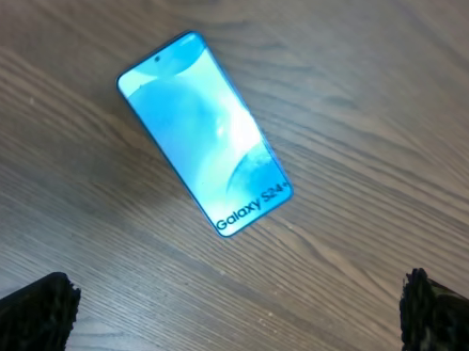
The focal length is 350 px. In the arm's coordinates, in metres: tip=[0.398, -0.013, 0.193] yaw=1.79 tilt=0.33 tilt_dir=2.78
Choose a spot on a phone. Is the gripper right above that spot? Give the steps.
Phone: pixel (182, 95)
Where the gripper would land: (197, 169)
Error right in the image: about -0.012 m
Error up in the image: about 0.058 m
Image right, in the arm's axes = (cos(yaw), sin(yaw)) = (cos(1.79), sin(1.79)) = (-0.217, 0.976)
Image up, in the arm's axes = (-sin(yaw), cos(yaw)) = (-0.976, -0.217)
Move = error right * image right + error up * image up = -0.012 * (-0.217, 0.976) + 0.058 * (-0.976, -0.217) = (-0.054, -0.024) m
Goal = tip + move = (0.398, -0.013) + (-0.054, -0.024) = (0.344, -0.037) m
Length of the move = sqrt((-0.054)^2 + (-0.024)^2) = 0.059 m
Lined up (within 0.02 m)? 0.059 >= 0.02, so no
